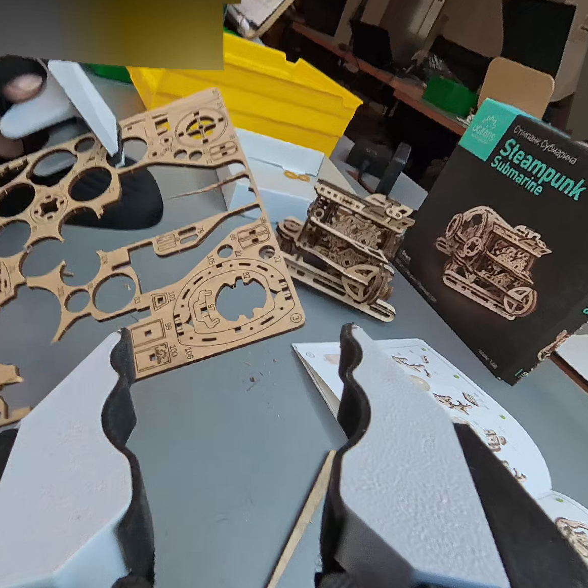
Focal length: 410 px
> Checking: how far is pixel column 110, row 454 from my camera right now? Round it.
Roughly 0.07 m.
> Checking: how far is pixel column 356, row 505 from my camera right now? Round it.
Roughly 0.07 m.
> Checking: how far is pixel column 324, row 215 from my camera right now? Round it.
Roughly 0.39 m.
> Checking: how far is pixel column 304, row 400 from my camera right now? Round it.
Roughly 0.27 m.
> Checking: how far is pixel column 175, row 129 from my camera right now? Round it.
Roughly 0.24 m.
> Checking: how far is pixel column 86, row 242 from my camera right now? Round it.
Roughly 0.32 m.
